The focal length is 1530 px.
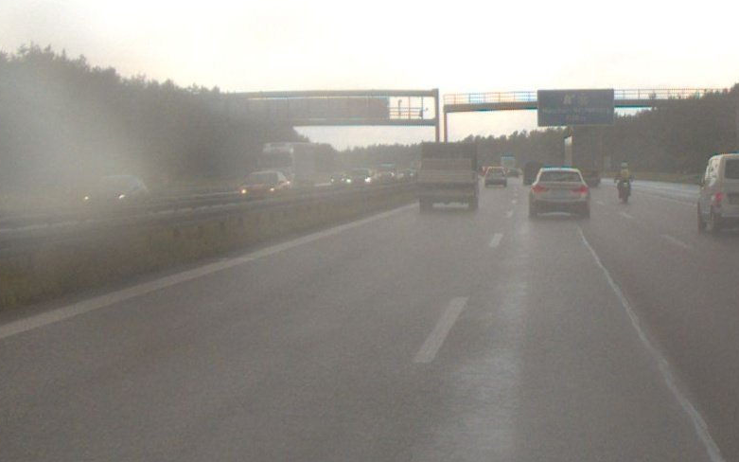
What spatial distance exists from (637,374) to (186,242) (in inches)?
651

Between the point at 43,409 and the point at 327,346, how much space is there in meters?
3.64

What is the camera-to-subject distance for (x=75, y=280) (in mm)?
19713

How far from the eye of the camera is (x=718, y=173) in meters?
34.3

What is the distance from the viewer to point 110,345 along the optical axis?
13734 millimetres

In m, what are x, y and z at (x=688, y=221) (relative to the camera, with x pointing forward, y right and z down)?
(33.50, 7.08, -0.20)

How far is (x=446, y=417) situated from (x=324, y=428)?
3.19ft

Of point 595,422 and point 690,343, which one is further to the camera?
point 690,343

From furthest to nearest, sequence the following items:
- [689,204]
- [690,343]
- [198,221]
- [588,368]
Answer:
[689,204]
[198,221]
[690,343]
[588,368]

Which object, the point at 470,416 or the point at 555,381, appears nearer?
the point at 470,416

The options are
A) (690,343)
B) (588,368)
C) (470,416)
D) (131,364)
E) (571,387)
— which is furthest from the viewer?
(690,343)

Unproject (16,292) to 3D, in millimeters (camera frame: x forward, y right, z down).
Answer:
(17661, -3867, 633)

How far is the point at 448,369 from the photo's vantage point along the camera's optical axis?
11937 millimetres

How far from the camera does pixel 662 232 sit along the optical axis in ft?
110

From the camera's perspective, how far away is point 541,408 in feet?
32.3

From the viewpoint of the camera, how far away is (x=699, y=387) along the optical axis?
10.7 m

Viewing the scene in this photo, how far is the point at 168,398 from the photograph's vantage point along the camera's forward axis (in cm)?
1051

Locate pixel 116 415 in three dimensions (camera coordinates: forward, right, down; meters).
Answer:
(9.92, -1.56, 1.09)

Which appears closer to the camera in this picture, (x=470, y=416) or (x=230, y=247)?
(x=470, y=416)

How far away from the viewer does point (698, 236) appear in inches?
1323

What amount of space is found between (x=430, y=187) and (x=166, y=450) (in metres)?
43.6

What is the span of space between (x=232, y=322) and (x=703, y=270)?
1965 cm

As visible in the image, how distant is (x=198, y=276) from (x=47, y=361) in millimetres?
9376
